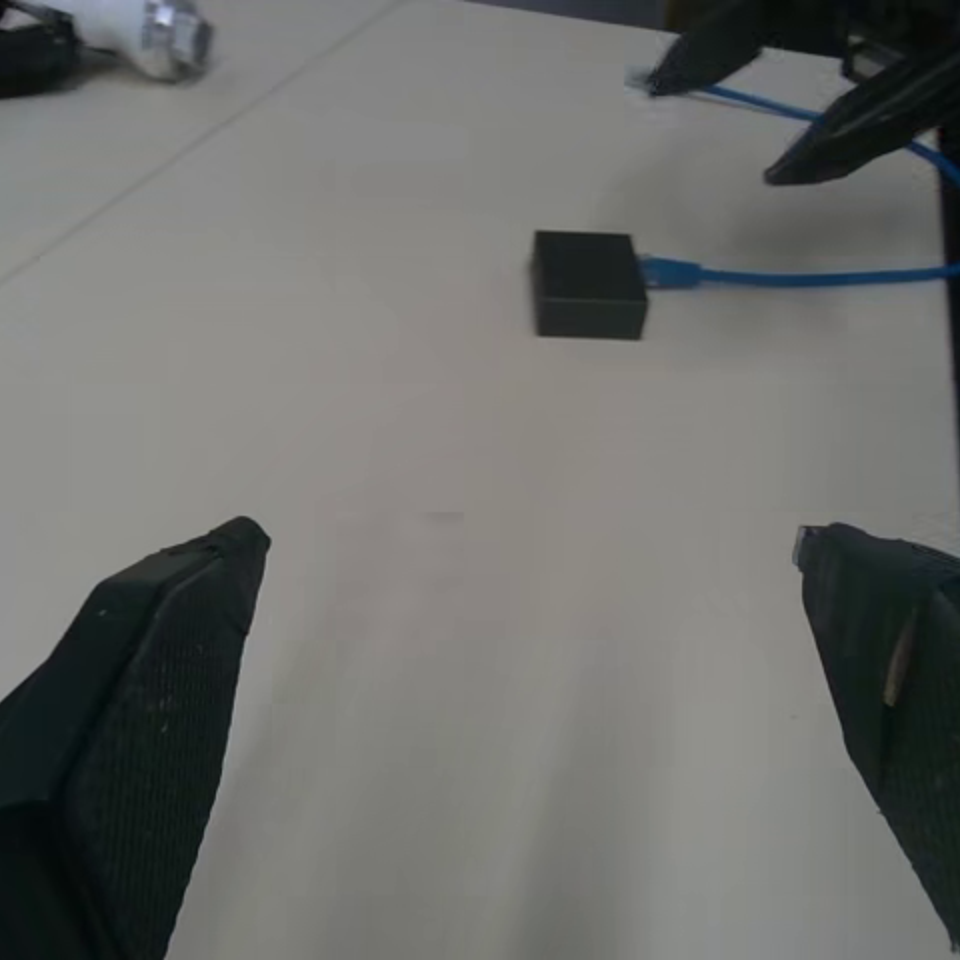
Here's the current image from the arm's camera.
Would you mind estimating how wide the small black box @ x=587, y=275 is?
around 0.044 m

